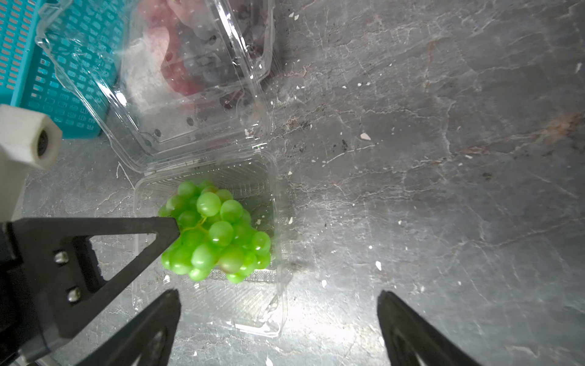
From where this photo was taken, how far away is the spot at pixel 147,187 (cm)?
29.8cm
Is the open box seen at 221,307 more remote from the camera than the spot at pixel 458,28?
yes
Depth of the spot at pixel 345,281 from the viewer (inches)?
7.2in
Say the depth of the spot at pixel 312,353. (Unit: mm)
190mm
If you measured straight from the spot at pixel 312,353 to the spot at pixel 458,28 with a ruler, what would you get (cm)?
28.9cm
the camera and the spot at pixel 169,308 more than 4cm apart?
yes
